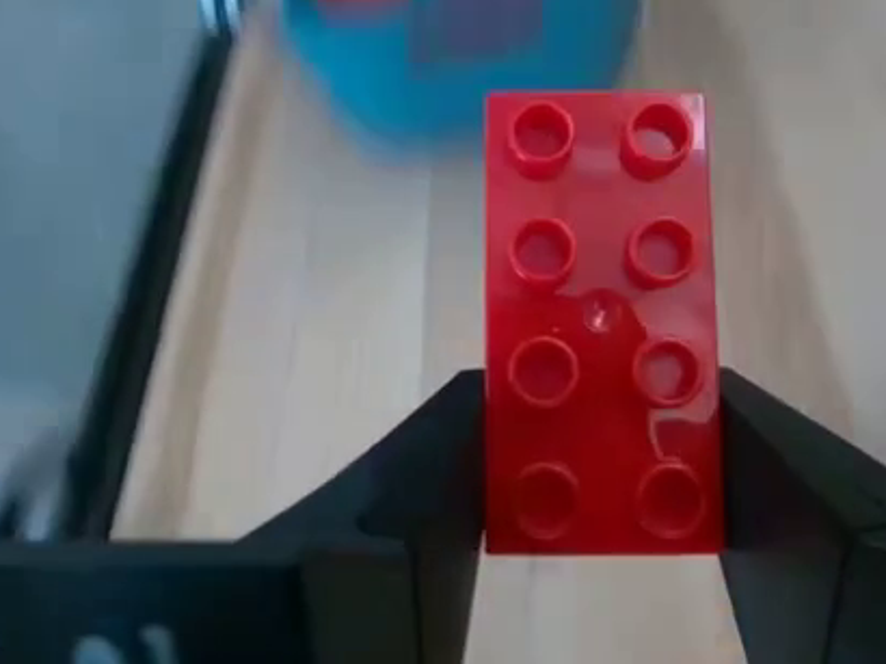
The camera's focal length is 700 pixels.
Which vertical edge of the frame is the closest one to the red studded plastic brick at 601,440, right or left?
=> Right.
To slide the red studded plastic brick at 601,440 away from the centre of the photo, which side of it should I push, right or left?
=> Left.
